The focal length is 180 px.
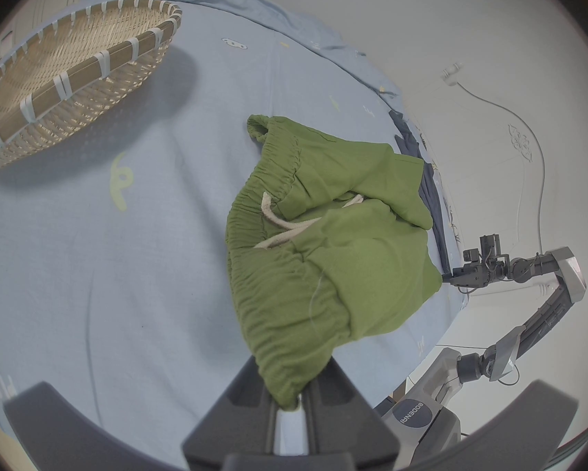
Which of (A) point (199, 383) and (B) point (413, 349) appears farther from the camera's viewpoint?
(B) point (413, 349)

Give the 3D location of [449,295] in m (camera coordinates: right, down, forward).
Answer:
(0.531, 0.196, 0.471)

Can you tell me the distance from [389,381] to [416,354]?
4.44 inches

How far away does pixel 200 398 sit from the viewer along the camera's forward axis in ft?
0.300

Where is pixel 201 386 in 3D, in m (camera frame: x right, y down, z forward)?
(-0.068, 0.111, 0.096)

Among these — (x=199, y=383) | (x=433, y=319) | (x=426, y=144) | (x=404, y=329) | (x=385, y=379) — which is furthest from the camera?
(x=426, y=144)

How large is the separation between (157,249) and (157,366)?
8.4 cm

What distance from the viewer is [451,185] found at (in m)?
0.781

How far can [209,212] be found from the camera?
0.140 m

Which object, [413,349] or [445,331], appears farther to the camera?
[445,331]

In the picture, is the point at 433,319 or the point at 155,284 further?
the point at 433,319

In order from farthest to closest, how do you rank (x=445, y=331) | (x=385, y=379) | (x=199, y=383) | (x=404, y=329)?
(x=445, y=331), (x=404, y=329), (x=385, y=379), (x=199, y=383)

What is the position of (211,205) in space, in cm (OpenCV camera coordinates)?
(-6.9, -2.6, 14.2)

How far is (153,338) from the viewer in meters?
0.091

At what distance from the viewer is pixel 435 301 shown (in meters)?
0.376

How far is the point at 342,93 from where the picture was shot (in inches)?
15.45

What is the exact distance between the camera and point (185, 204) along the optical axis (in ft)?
0.424

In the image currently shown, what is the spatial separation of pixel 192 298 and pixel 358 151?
229mm

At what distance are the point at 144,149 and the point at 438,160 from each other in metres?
1.293

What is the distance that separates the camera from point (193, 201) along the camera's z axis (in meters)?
0.134

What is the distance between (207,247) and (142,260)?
5.1 cm

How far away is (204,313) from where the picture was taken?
0.382ft

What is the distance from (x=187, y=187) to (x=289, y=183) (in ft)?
0.280
